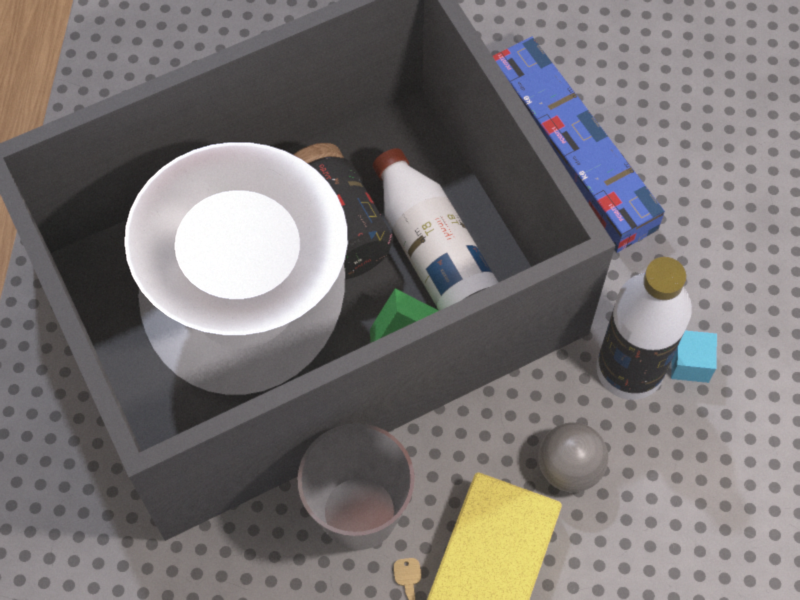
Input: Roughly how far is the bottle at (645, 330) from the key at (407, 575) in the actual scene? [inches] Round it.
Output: ~11 in
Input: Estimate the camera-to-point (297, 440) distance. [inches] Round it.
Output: I'd say 44 in.
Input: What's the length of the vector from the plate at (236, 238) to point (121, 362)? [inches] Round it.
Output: Roughly 7 in.
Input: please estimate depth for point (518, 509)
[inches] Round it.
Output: Depth: 45 in.
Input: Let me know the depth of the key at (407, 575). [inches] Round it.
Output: Looks like 45 in.
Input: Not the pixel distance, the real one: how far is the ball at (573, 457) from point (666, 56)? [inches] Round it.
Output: Somewhere around 17 in.
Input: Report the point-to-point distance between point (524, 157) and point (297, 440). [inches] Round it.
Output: 11 in
